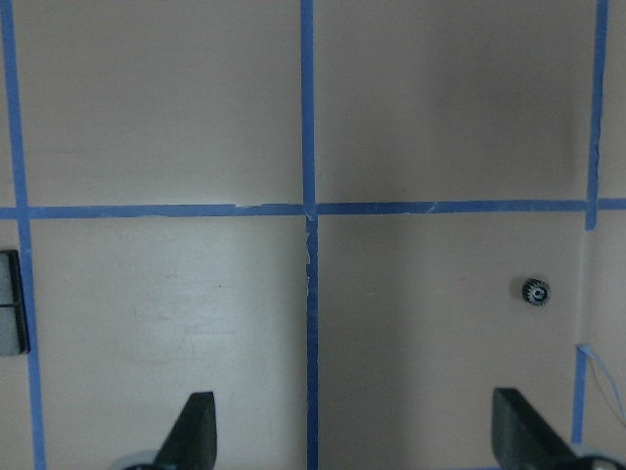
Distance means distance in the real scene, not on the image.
Tell me the distance between the point at (298, 257) and the point at (72, 420).

~9.1 inches

The point at (121, 17) — depth?

~13.3 inches

Range to the point at (524, 239)?

~14.5 inches

Need depth of the point at (72, 420) from the camera.

~14.6 inches

